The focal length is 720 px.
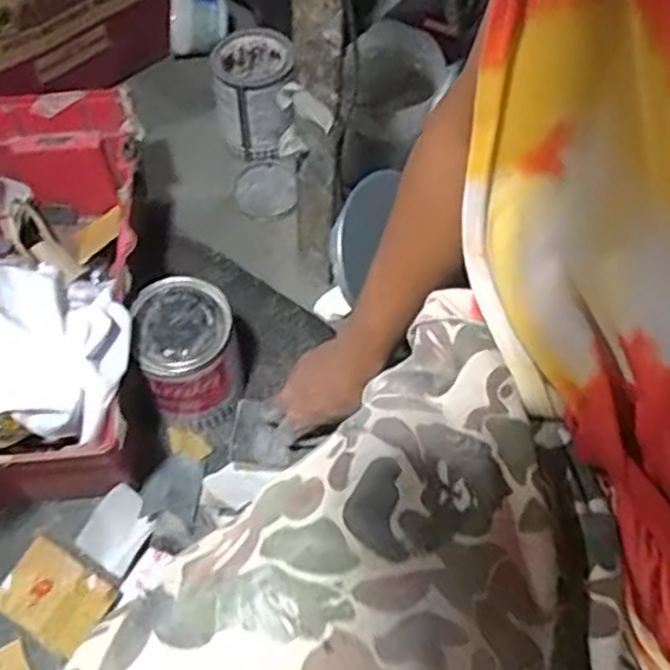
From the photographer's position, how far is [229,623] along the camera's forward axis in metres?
0.250

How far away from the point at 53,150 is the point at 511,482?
26.87 inches

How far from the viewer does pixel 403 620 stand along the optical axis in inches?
10.46

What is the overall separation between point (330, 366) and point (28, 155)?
1.474 feet

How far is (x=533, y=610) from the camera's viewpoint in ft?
1.024

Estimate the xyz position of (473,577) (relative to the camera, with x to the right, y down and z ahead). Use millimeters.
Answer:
(53, 95, 292)

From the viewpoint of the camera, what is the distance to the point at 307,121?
25.09 inches

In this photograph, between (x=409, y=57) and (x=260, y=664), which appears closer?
(x=260, y=664)

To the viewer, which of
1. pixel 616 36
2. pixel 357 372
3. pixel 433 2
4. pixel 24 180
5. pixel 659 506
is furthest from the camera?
pixel 433 2

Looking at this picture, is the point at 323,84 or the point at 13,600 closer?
the point at 323,84

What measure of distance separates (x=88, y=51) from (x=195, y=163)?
0.208m

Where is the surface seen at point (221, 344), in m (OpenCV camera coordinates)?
(-0.105, 0.008, 0.650)

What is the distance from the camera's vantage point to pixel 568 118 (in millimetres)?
307

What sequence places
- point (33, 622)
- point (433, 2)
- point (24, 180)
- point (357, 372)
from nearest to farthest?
1. point (357, 372)
2. point (33, 622)
3. point (24, 180)
4. point (433, 2)

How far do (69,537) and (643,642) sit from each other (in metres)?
0.531

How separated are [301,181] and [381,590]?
0.516 metres

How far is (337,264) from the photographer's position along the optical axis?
74.8 centimetres

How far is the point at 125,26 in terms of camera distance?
93.7 centimetres

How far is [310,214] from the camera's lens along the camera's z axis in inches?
29.96

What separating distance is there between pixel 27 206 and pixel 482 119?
653mm

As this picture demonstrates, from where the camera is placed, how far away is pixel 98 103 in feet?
2.516

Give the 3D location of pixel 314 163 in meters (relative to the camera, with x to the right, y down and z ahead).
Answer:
(-0.022, -0.163, 0.683)

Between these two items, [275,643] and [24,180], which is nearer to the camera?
[275,643]
